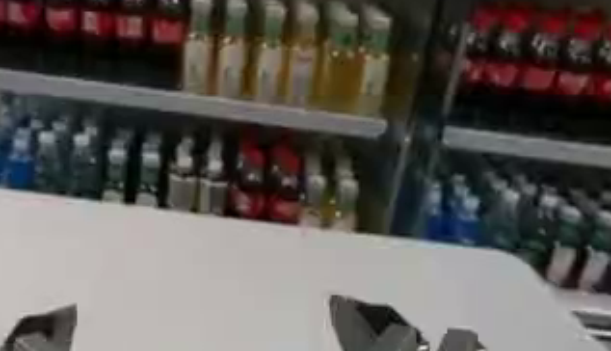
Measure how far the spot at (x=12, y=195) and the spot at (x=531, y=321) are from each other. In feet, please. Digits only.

1.5

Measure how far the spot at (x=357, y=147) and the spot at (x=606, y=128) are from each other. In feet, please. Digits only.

1.7

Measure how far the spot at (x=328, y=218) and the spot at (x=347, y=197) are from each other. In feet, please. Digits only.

0.2

